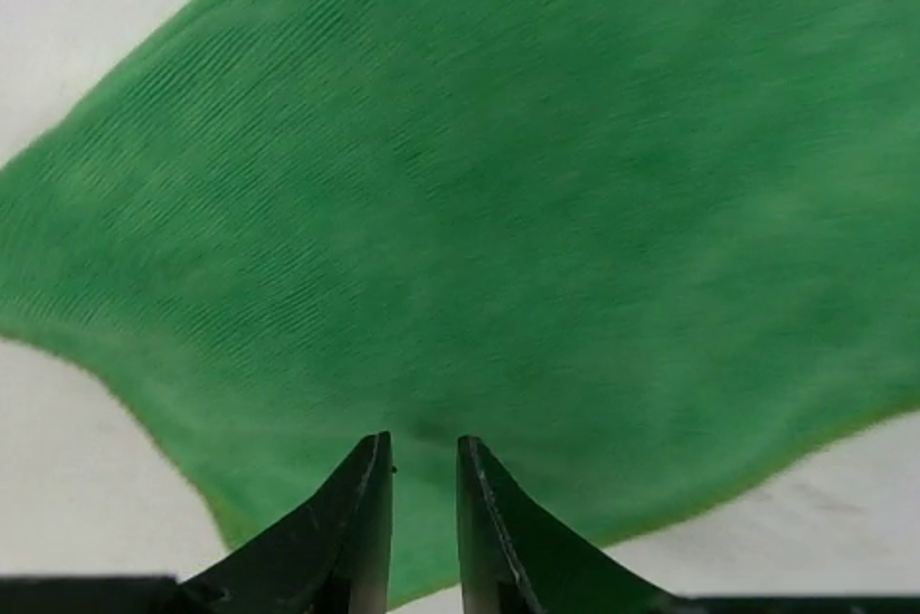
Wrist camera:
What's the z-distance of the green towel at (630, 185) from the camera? 15.4 centimetres.
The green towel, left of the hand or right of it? Right.
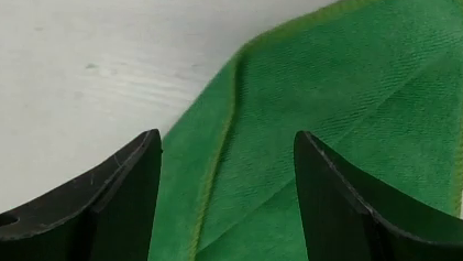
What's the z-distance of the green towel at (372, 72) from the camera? 18.2 centimetres.
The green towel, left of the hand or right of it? Right.
